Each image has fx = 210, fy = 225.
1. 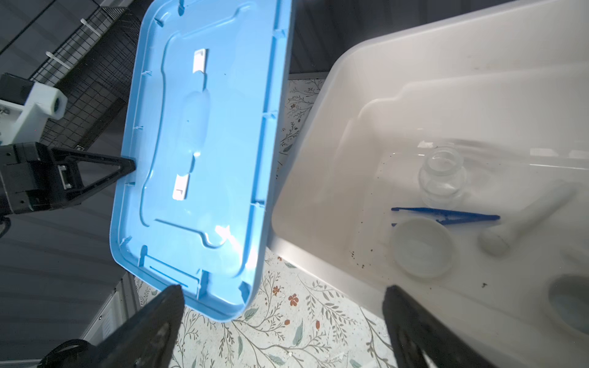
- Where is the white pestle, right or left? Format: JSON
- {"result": "right"}
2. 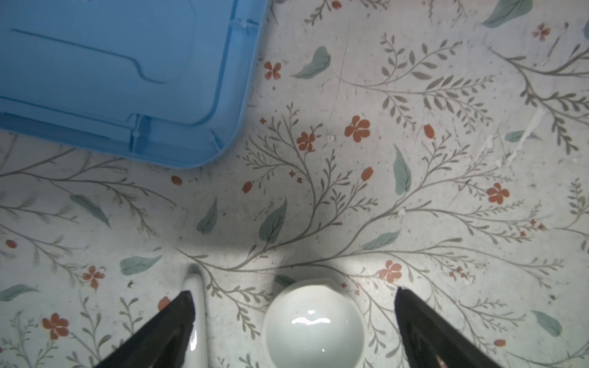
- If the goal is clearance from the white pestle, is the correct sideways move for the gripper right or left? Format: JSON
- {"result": "right"}
